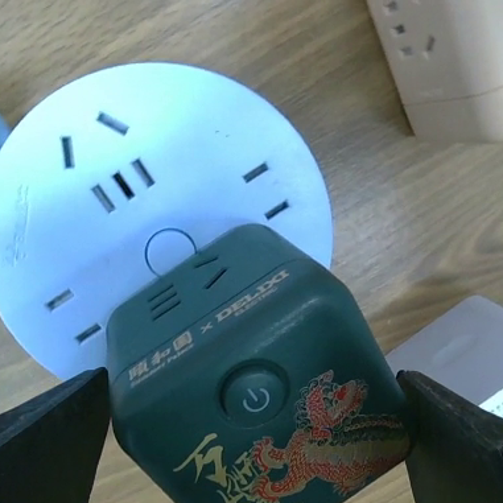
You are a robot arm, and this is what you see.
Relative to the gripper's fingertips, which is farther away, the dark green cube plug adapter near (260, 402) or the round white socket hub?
The round white socket hub

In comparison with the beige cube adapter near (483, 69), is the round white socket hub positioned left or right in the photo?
Left

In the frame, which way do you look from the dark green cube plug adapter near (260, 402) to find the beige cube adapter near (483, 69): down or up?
Up

